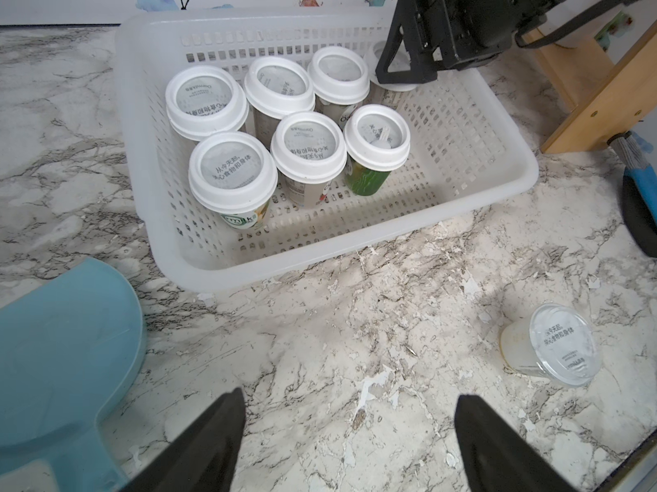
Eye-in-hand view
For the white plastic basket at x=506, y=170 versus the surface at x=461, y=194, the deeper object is the surface at x=461, y=194.
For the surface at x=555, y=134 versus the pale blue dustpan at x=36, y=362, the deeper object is the surface at x=555, y=134.
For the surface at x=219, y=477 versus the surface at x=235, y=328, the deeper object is the surface at x=235, y=328.
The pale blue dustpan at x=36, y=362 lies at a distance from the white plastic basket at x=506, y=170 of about 44.6cm.
